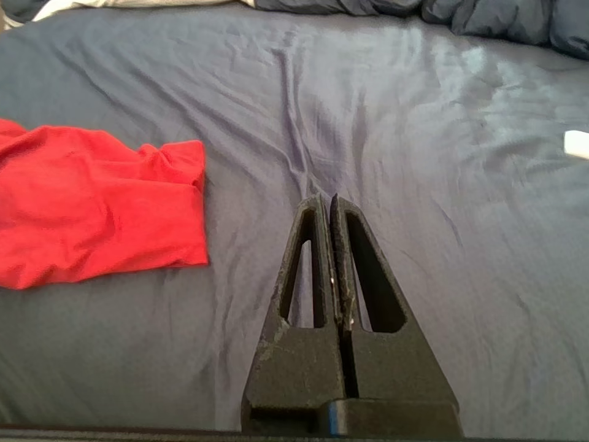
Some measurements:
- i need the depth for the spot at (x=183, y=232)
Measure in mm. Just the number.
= 361
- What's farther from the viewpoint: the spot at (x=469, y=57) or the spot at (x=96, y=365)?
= spot at (x=469, y=57)
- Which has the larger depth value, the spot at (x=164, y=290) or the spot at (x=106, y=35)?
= spot at (x=106, y=35)
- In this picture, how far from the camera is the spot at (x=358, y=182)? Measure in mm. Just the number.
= 466
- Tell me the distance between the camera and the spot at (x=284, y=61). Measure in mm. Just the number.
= 757
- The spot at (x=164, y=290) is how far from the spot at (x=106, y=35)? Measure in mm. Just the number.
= 664
